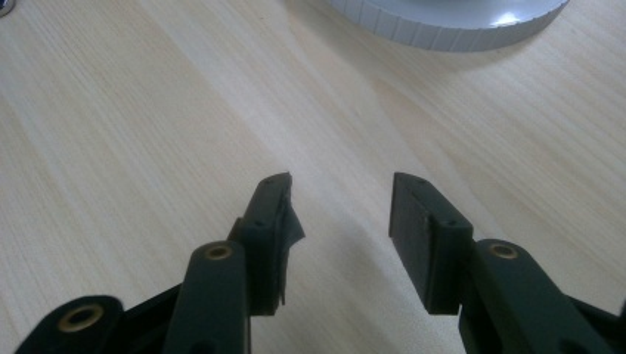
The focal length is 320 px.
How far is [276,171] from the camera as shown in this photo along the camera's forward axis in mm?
147

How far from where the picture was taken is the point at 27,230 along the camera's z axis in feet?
0.442

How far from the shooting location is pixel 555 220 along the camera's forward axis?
0.144m

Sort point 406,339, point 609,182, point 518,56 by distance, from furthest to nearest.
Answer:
point 518,56
point 609,182
point 406,339

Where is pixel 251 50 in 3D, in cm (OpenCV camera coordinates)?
(-3.2, -6.7, 17.0)

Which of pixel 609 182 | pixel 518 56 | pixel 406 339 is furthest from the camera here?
pixel 518 56

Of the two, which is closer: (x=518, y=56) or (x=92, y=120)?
(x=92, y=120)

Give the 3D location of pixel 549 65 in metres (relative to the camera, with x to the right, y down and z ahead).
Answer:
(0.130, -0.061, 0.174)

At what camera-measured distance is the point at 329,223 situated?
0.140m

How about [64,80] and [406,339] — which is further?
[64,80]

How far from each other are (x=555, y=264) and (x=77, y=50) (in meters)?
0.252

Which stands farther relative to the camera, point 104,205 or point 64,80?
point 64,80

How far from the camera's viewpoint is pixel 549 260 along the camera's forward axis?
13.7 cm

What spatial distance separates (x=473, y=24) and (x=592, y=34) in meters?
0.081

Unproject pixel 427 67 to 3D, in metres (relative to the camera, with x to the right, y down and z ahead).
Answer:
(0.061, -0.059, 0.171)

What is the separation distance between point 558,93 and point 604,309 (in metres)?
0.105

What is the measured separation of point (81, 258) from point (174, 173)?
5.0cm

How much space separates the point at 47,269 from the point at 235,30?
142 millimetres

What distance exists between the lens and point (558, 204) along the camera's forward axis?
146 mm

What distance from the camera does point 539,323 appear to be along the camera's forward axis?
0.049 meters

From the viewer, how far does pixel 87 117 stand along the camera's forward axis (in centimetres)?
15.4

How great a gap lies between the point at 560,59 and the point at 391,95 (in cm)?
10.0

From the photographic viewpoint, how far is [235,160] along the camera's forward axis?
14.8 cm
